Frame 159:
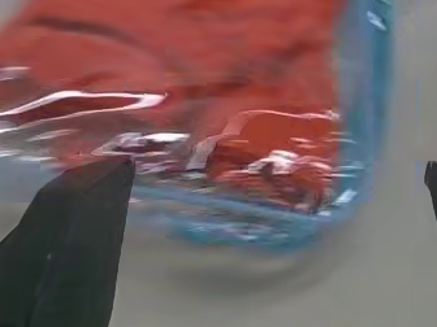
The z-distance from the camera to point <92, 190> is 8.0 centimeters.
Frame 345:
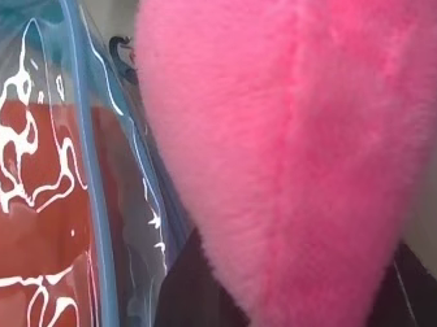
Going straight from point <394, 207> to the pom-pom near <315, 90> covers 1.7 centimeters.
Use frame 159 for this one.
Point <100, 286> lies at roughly 8.0 centimeters from the camera.
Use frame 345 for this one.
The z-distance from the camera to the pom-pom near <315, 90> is 5.6 centimeters.
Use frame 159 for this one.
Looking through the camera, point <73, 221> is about 7.1 centimeters away.
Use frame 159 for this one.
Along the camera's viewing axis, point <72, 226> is 7.1 centimeters out.
